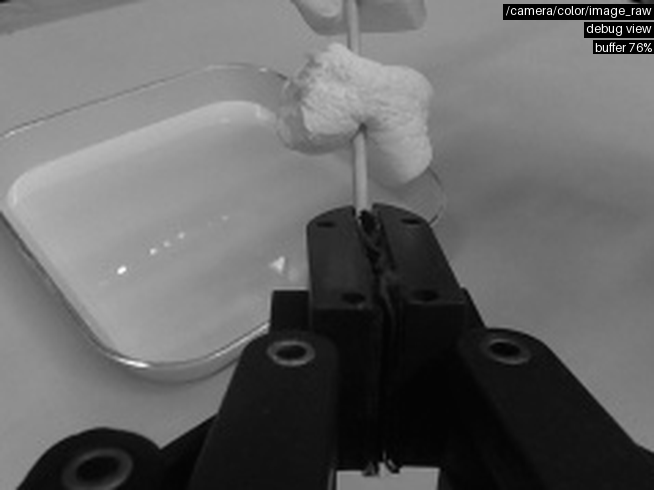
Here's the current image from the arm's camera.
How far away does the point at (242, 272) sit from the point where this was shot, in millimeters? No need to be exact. 222 millimetres.
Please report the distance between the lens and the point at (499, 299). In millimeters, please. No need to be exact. 227 millimetres.
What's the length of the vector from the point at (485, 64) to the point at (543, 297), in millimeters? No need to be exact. 192 millimetres.
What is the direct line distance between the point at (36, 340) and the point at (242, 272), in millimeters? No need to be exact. 74 millimetres.
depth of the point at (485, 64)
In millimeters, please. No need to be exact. 369 millimetres.
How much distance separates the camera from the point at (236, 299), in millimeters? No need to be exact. 212 millimetres.
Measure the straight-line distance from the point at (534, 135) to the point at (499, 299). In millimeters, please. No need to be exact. 125 millimetres.
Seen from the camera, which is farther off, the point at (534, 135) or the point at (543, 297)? The point at (534, 135).
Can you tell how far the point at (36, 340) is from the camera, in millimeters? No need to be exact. 193 millimetres.
